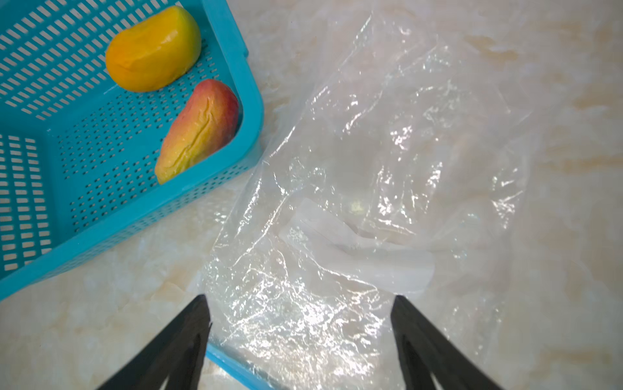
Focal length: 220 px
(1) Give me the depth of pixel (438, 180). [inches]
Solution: 8.2 in
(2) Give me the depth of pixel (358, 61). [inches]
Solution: 9.4 in
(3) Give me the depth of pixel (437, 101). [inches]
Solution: 8.6 in
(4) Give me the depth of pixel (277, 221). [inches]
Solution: 9.0 in
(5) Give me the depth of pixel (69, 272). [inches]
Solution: 10.7 in
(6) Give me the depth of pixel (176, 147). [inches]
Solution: 8.0 in
